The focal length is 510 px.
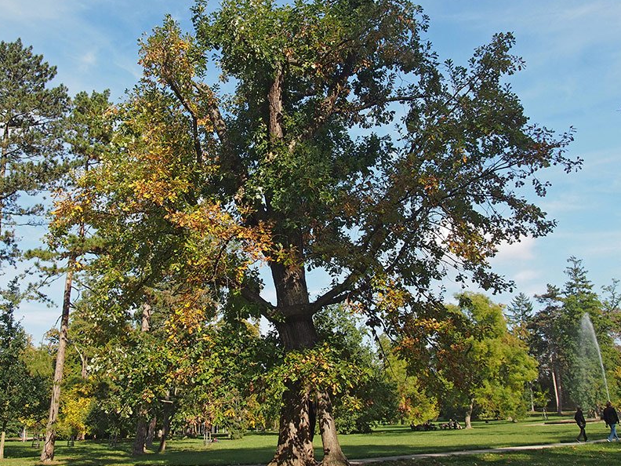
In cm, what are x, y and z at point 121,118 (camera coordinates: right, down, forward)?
(-585, -357, 1558)

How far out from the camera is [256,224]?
15.6 meters

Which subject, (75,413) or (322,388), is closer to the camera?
(322,388)

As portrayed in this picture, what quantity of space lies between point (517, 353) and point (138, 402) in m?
39.9

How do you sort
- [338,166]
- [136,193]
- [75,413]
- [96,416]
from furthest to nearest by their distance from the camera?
[96,416]
[75,413]
[338,166]
[136,193]

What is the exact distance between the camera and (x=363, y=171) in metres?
17.6

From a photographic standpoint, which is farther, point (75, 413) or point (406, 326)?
point (75, 413)

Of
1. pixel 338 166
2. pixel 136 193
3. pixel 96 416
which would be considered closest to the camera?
pixel 136 193

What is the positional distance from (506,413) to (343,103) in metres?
38.5

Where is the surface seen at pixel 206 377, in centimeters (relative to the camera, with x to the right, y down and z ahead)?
(-272, 378, 1340)

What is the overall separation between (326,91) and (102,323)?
1048 cm

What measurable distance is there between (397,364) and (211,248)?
43161 mm

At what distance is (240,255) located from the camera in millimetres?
13681

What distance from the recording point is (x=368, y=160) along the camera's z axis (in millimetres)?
17521

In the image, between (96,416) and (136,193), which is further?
(96,416)

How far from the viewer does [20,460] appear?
26261 millimetres

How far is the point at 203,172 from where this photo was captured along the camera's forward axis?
15.1 meters

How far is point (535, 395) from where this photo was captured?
77.7 meters

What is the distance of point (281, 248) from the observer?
1379 cm

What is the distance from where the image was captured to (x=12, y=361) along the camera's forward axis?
100 feet

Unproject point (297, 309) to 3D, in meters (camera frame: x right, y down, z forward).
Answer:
(-0.39, 2.24, 15.16)

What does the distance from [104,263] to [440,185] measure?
1005cm

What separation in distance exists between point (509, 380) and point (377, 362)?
2919 centimetres
